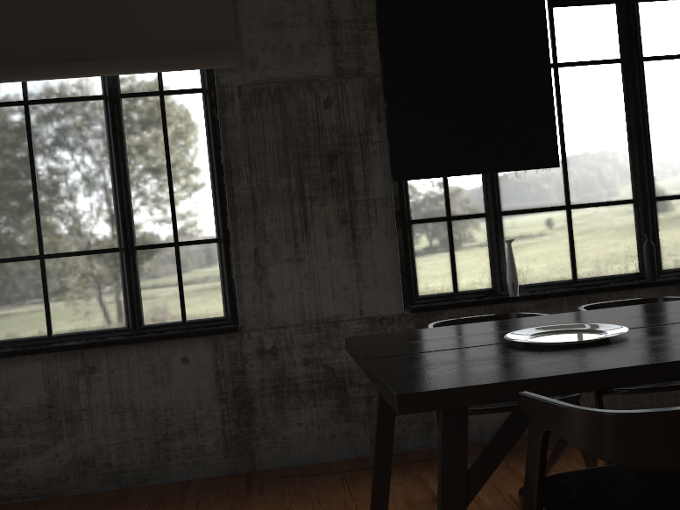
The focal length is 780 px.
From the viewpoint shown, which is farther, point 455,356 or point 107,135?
point 107,135

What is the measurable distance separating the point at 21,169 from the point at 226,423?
86.3 inches

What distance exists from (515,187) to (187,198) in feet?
7.66

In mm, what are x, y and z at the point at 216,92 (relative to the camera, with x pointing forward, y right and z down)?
(5268, -832, -1099)

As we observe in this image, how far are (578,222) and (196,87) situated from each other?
289 cm

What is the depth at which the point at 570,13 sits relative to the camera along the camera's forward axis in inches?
221

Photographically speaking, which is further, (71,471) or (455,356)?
(71,471)

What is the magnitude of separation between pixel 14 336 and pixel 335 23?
9.94 ft

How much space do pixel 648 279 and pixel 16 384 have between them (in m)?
4.43

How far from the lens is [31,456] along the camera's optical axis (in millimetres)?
5181

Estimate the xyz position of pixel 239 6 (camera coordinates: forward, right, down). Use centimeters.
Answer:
(528, -68, -169)

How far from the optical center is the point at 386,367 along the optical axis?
3087mm

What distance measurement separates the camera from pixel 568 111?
5.62 meters

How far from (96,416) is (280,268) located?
1.56 m

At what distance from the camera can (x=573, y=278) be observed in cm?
563

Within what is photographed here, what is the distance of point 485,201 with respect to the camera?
18.3 ft

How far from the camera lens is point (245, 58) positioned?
208 inches

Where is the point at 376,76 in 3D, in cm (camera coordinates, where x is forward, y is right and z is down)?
(537, 25, -124)

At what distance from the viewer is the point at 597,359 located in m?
2.81

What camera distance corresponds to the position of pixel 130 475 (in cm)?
524

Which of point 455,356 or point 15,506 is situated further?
point 15,506
